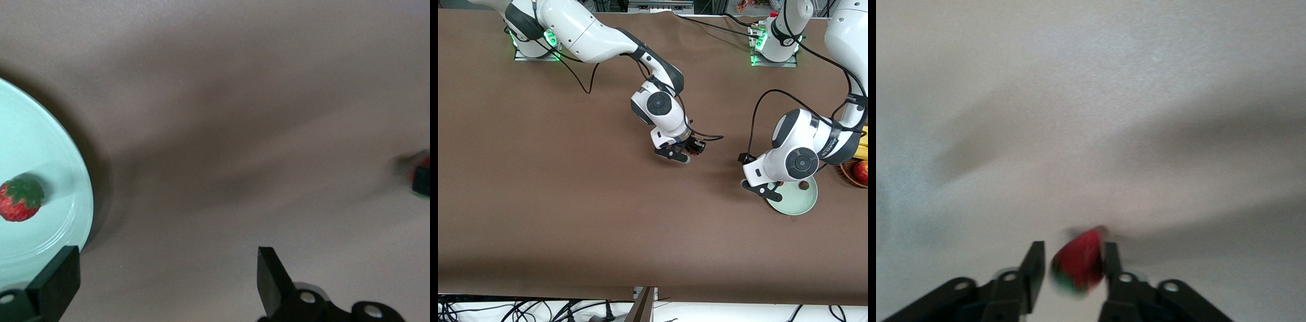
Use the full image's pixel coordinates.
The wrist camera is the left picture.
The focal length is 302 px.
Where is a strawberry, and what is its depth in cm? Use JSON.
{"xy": [17, 199], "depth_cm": 21.6}
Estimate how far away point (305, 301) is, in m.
0.102
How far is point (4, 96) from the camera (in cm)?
20.7
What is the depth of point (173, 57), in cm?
21.4
